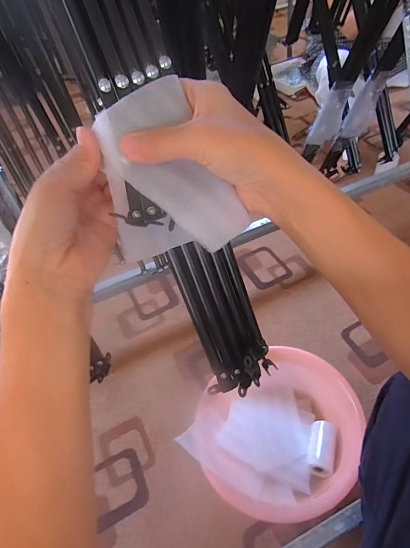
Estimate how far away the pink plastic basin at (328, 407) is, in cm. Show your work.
Endpoints: (280, 346), (280, 523)
Physical span ≈ 41.0 cm
Apparent span = 523 - 346 = 177 px
Focal length ≈ 360 px
Depth = focal length * physical span / apparent span = 360 * 41.0 / 177 = 83.4 cm
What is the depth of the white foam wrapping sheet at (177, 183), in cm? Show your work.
Endpoints: (129, 93), (212, 252)
Physical span ≈ 11.7 cm
Apparent span = sqrt((212 - 129)^2 + (252 - 93)^2) = 179 px
Depth = focal length * physical span / apparent span = 360 * 11.7 / 179 = 23.5 cm
